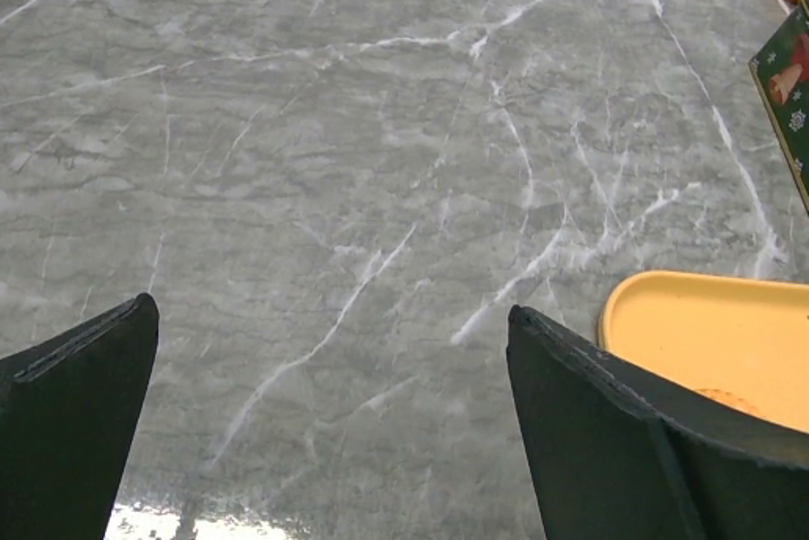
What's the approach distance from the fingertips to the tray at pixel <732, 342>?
5 cm.
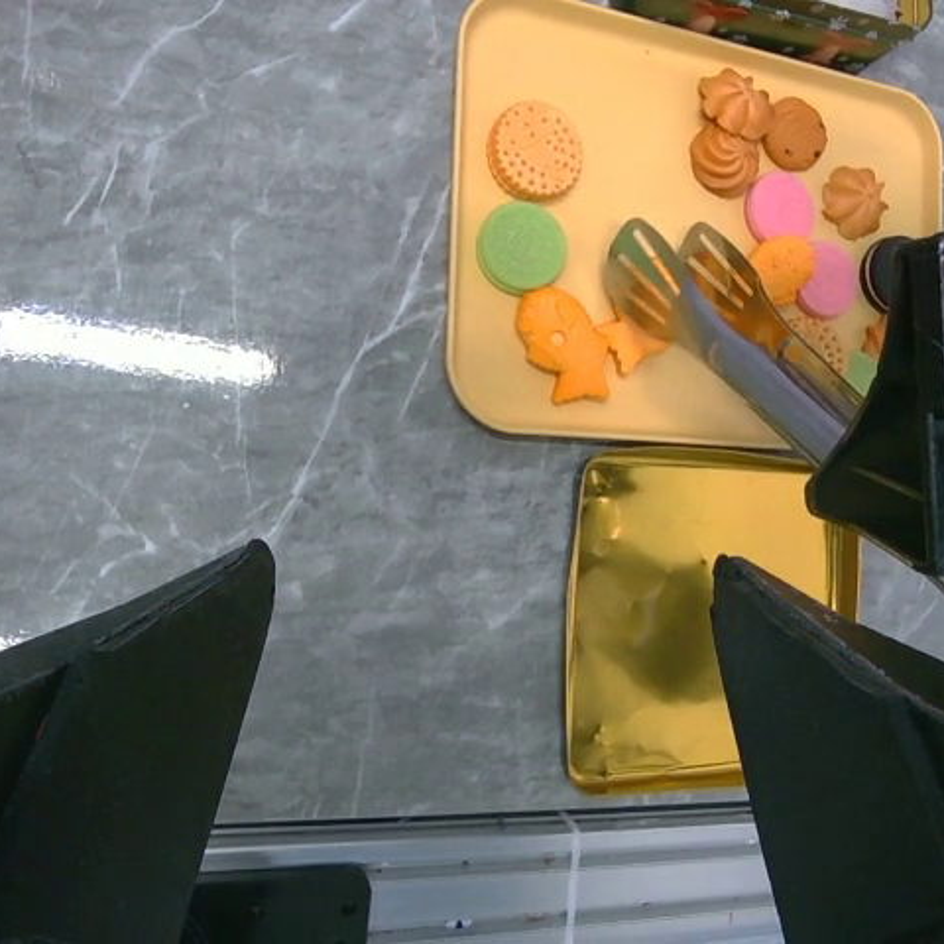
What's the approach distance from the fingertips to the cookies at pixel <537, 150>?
28 cm.
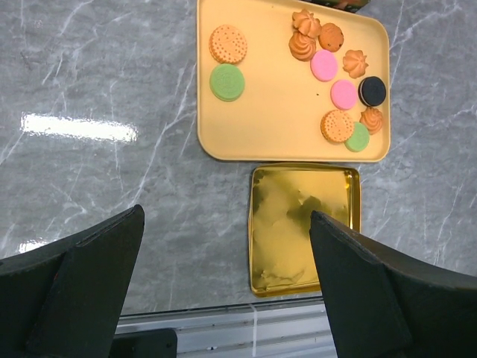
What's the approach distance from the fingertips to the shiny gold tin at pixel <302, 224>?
13 cm.
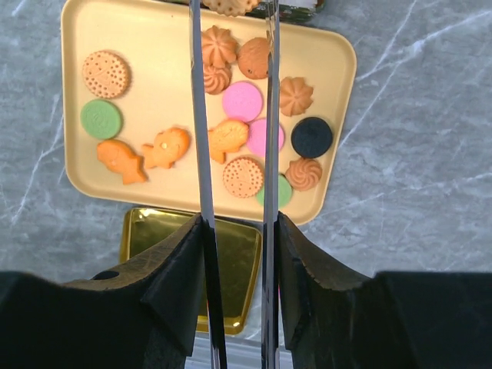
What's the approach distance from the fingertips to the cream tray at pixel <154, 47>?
23 cm.
